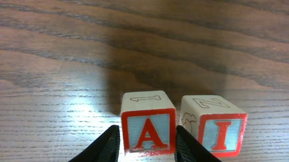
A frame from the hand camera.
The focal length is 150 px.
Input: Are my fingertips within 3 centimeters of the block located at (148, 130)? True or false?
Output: true
